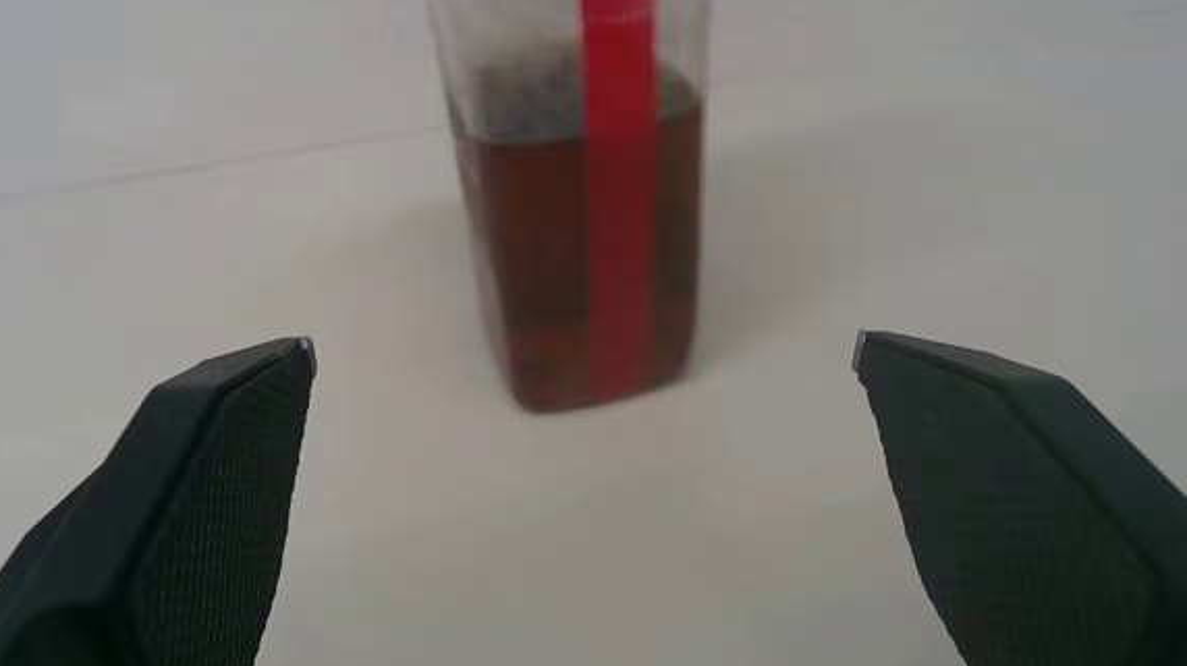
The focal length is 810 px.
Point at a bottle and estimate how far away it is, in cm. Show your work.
Location: (573, 104)
Edge pixels: (447, 103), (702, 103)
Apparent size = 702 - 447 = 255 px
Real size ~ 4.9 cm
Depth = focal length * real size / apparent size = 810 * 4.9 / 255 = 15.6 cm
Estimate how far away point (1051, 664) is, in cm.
6.7
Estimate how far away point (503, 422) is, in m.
0.178
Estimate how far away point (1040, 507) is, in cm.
6.8
